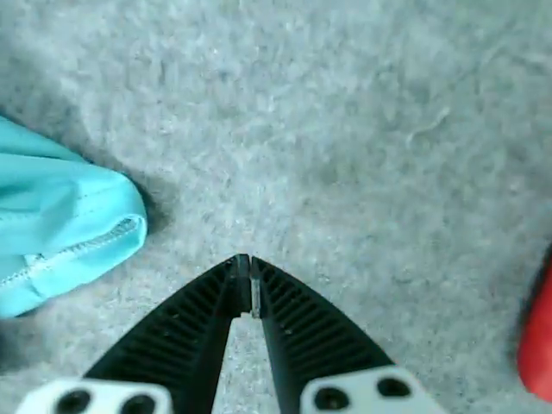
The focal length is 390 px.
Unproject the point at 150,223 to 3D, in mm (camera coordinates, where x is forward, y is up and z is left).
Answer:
(173, -10, 51)

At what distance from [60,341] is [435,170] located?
0.19 m

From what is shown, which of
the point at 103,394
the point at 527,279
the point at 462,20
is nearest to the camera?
the point at 103,394

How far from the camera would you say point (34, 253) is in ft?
0.54

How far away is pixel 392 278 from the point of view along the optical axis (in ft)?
0.60

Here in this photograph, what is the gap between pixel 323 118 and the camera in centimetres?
16.0

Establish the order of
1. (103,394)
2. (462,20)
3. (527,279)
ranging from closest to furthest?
(103,394)
(462,20)
(527,279)

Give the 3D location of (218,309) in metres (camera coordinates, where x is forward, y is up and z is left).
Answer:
(0.104, -0.028, 0.012)

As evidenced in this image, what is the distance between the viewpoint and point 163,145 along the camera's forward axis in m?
0.16

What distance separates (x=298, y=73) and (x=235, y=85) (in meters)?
0.03

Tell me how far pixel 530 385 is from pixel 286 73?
19.6 centimetres

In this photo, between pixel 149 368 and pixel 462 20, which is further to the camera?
pixel 462 20

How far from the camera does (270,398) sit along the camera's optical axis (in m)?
0.20

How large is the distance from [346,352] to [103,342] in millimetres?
150

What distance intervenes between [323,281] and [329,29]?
10.8cm

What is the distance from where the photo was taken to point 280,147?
163 millimetres

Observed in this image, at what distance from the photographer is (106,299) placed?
0.609ft

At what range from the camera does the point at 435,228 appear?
0.17 meters

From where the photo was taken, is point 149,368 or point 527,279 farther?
point 527,279

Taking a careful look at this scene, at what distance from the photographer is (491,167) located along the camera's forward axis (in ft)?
0.55

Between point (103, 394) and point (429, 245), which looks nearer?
point (103, 394)

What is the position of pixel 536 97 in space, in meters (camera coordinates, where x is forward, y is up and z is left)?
(0.156, 0.042, -0.108)

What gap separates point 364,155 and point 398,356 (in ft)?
0.34
